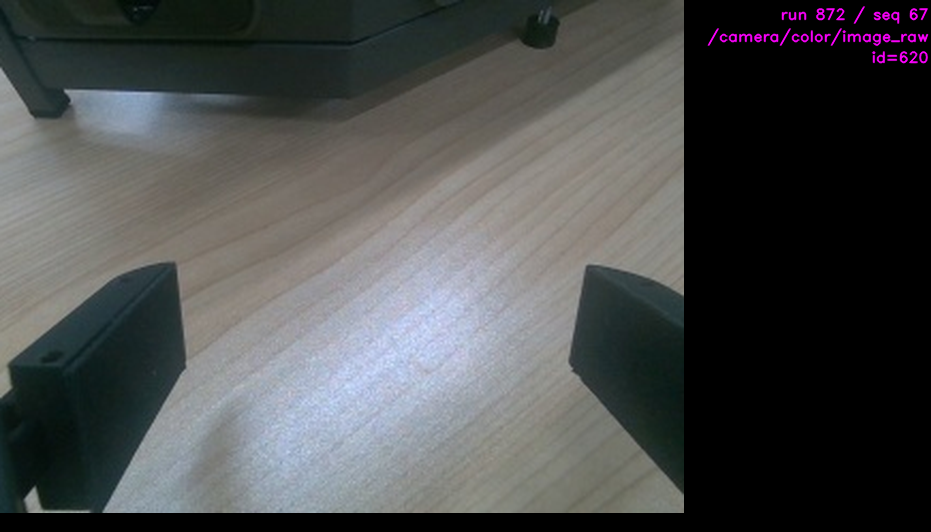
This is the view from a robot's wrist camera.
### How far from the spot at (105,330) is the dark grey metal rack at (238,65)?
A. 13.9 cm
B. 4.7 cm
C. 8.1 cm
C. 8.1 cm

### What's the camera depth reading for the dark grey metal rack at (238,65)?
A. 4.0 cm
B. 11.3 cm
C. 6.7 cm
B. 11.3 cm

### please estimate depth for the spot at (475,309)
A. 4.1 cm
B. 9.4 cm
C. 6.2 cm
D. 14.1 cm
B. 9.4 cm

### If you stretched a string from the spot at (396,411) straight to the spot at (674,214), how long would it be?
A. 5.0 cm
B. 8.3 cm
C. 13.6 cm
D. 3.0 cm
B. 8.3 cm

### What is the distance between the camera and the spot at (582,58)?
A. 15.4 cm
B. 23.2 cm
A. 15.4 cm

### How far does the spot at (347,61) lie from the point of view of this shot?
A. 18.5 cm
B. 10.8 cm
B. 10.8 cm

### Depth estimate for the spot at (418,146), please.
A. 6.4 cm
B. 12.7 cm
B. 12.7 cm

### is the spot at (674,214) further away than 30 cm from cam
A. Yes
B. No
B. No

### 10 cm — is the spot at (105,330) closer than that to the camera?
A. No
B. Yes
B. Yes

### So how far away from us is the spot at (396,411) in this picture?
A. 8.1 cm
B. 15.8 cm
A. 8.1 cm

